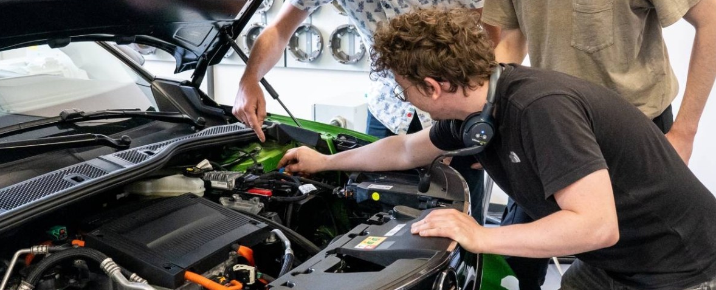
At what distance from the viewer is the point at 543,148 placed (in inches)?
65.1

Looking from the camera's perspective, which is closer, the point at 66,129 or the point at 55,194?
the point at 55,194

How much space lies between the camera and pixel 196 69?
2910mm

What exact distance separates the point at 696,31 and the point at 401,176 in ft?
2.81

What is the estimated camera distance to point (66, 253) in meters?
1.80

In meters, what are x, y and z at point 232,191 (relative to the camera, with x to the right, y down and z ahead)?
(-0.35, 0.13, 2.28)

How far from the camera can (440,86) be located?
1.73 meters

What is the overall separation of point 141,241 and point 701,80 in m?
1.49

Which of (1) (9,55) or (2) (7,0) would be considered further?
(1) (9,55)

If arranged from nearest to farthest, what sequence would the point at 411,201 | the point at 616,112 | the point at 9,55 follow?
the point at 616,112, the point at 411,201, the point at 9,55

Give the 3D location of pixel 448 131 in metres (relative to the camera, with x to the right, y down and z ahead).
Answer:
(0.21, -0.03, 1.98)

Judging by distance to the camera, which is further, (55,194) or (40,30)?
(40,30)

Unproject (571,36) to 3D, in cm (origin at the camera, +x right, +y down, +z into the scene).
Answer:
(60, -31, 234)

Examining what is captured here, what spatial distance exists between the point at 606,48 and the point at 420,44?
81 centimetres

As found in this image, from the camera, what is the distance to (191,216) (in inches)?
81.1

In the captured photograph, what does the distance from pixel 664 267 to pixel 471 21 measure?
0.68 meters

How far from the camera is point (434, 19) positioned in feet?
5.76

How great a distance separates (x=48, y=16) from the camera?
7.07ft

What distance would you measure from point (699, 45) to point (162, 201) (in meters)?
1.47

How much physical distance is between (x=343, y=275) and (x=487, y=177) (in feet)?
6.46

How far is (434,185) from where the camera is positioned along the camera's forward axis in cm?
218

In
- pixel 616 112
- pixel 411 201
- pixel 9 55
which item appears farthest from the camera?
pixel 9 55

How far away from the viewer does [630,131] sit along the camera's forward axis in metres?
1.77
